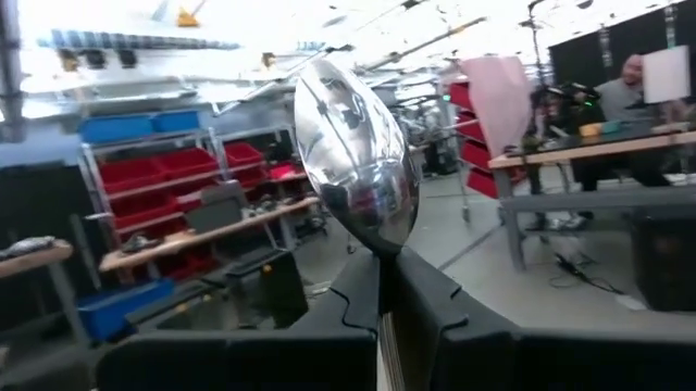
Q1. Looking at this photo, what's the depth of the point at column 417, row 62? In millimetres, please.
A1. about 5122 mm

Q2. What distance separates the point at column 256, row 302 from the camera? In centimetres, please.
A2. about 239.3 cm

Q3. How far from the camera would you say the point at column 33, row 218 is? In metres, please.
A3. about 3.127 m

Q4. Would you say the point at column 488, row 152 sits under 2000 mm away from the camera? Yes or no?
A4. no

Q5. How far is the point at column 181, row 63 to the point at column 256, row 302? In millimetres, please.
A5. about 3590 mm

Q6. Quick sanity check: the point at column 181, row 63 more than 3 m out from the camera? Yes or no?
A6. yes

